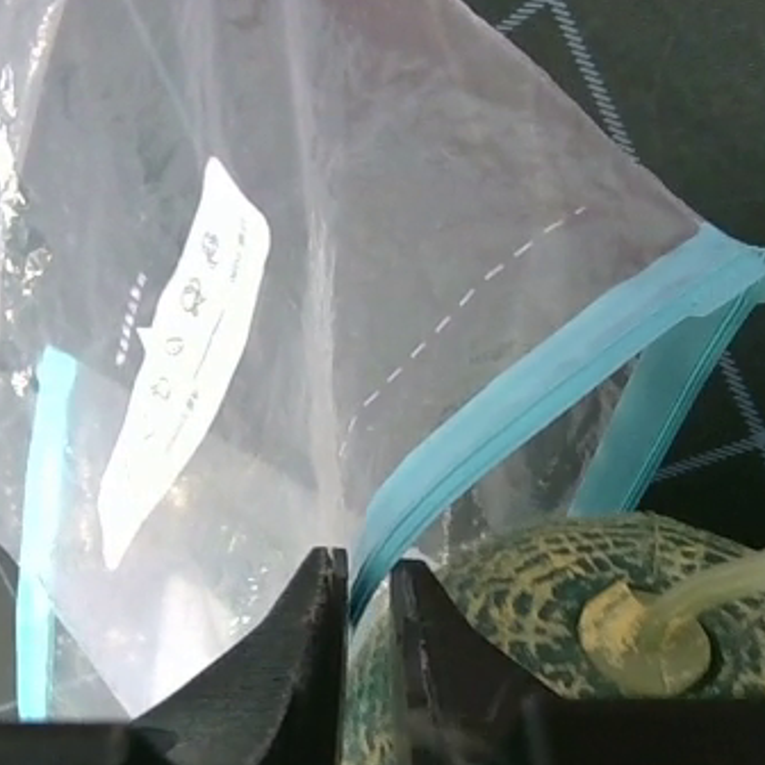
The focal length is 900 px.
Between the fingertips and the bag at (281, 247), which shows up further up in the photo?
The bag at (281, 247).

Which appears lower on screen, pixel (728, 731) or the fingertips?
Pixel (728, 731).

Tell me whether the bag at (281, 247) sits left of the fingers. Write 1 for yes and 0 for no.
1

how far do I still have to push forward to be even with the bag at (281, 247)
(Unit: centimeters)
Approx. 12.8 cm.

